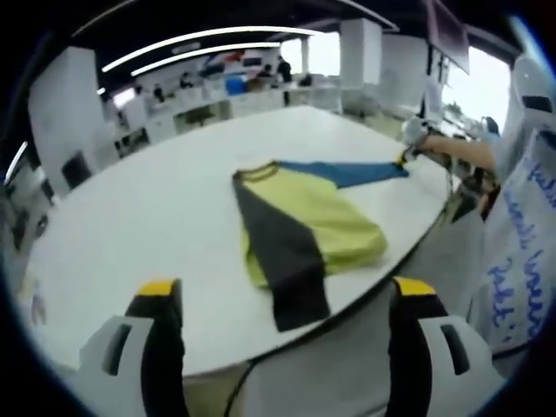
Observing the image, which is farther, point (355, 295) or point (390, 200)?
point (390, 200)

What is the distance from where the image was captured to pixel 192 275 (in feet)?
1.002

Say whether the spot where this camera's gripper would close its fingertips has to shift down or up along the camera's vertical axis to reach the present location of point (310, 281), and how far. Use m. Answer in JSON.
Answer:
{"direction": "down", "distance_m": 0.073}

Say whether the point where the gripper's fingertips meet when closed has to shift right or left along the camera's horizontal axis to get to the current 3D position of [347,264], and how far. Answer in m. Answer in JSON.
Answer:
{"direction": "right", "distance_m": 0.117}

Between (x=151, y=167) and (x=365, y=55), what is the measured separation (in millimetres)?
4532

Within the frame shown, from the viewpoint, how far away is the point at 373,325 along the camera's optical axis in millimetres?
227

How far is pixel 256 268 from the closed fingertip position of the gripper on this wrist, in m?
0.203

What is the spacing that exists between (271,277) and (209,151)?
63.0 cm

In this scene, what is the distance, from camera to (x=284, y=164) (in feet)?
1.923

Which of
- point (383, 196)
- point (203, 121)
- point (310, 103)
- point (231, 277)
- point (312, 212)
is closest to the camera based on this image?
point (231, 277)

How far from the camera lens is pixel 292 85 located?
267.8cm

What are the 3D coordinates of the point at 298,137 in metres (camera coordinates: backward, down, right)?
(-0.773, -0.291, 0.062)

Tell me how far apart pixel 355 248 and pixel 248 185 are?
0.332 metres

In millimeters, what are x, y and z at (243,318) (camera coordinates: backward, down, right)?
(-249, 182, -65)

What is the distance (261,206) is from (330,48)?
588.8 cm

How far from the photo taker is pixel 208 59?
452.2cm

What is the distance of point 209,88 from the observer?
195.9 centimetres

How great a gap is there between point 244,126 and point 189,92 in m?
1.646

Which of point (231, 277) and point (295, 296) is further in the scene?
point (231, 277)

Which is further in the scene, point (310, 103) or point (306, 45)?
point (306, 45)

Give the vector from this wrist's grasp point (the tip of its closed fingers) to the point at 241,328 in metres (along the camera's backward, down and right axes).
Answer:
(-0.111, 0.144, -0.065)

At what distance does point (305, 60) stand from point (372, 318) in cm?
666.3

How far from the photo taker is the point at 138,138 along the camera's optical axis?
105.00 inches

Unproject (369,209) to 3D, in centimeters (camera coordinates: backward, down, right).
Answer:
(-42.3, 1.4, 21.1)

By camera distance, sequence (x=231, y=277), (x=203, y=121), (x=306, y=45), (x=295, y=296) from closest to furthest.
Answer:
(x=295, y=296)
(x=231, y=277)
(x=203, y=121)
(x=306, y=45)

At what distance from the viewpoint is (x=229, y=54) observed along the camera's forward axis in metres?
4.621

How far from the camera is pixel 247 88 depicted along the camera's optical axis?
7.178 ft
